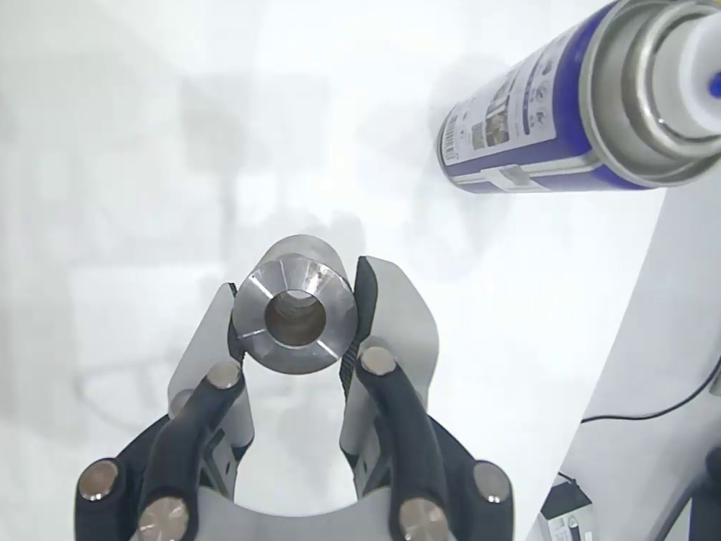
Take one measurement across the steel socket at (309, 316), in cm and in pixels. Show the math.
True size ≈ 3.5 cm
Edges: (252, 271), (348, 346)
Apparent size = sqrt((348 - 252)^2 + (346 - 271)^2) = 122 px
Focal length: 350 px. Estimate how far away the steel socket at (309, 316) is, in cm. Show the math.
Depth = focal length * true size / apparent size = 350 * 3.5 / 122 = 10.0 cm
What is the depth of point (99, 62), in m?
0.158
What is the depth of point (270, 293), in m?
0.100
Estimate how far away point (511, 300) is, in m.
0.180
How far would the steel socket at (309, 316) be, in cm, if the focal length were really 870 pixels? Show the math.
Depth = focal length * true size / apparent size = 870 * 3.5 / 122 = 25.0 cm
